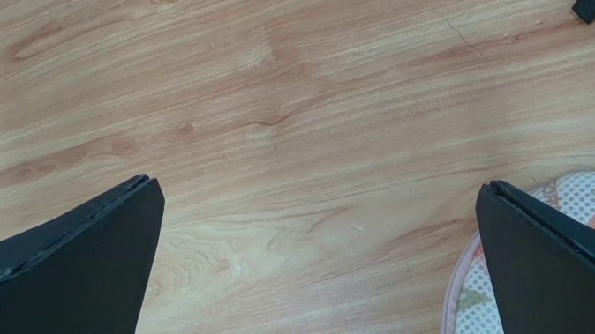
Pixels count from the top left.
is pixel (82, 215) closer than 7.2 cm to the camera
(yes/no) No.
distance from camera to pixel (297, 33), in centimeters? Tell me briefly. From the viewpoint of this photo, pixel (297, 33) is 34.8 cm away.
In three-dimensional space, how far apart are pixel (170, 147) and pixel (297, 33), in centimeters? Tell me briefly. The vector from pixel (170, 147) to pixel (297, 33) has a length of 11.1 cm.
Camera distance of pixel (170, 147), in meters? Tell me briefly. The z-distance from the camera to pixel (170, 147) is 0.373 m.
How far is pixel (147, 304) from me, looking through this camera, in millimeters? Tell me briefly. Pixel (147, 304) is at a depth of 367 mm.
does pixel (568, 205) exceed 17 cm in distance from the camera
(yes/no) Yes.
